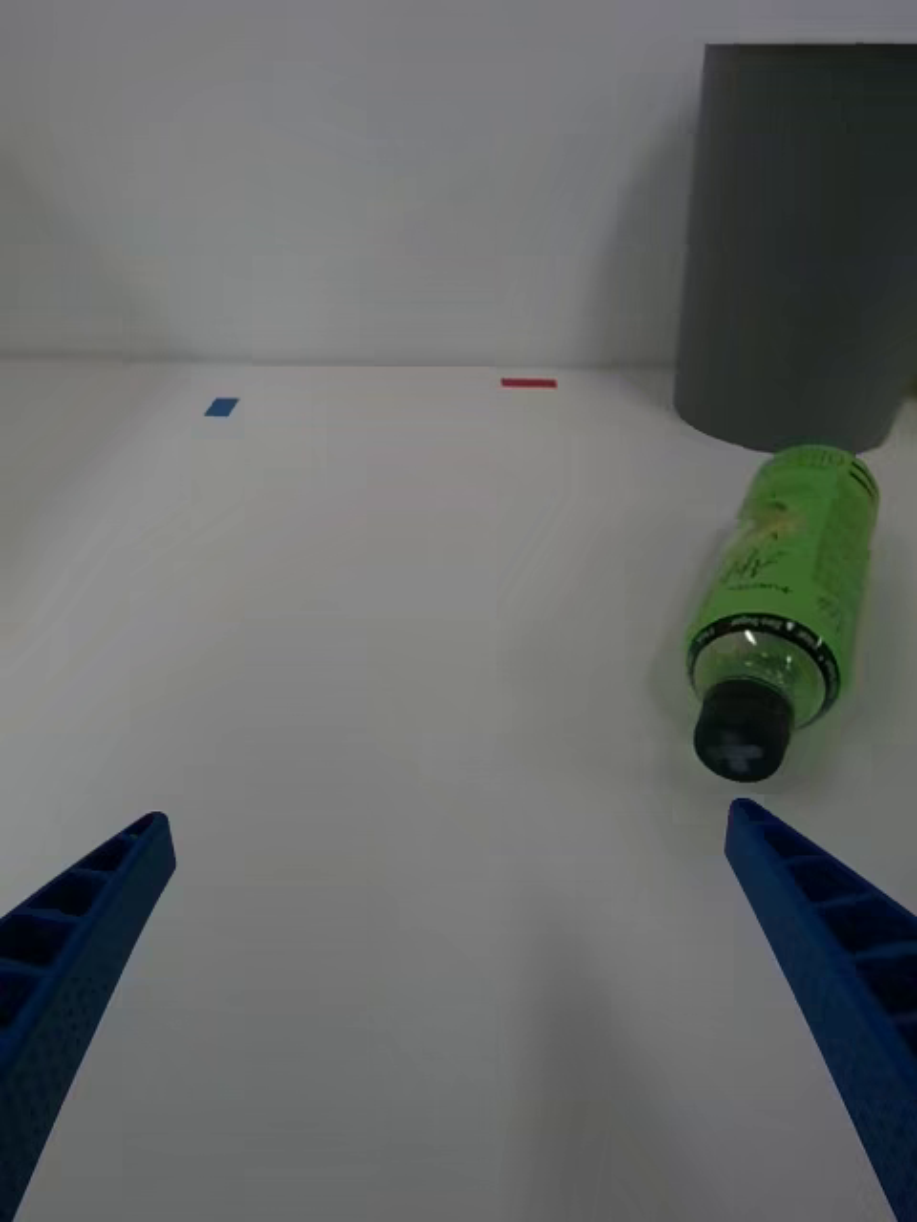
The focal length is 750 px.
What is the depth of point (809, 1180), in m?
0.182
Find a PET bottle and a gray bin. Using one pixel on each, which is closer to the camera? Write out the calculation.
PET bottle: at (789, 594), depth ≈ 27.8 cm
Gray bin: at (801, 239), depth ≈ 43.6 cm
Compare the depths: 27.8 < 43.6
Closer: PET bottle
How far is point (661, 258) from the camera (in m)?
0.601
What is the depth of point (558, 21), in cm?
51.2
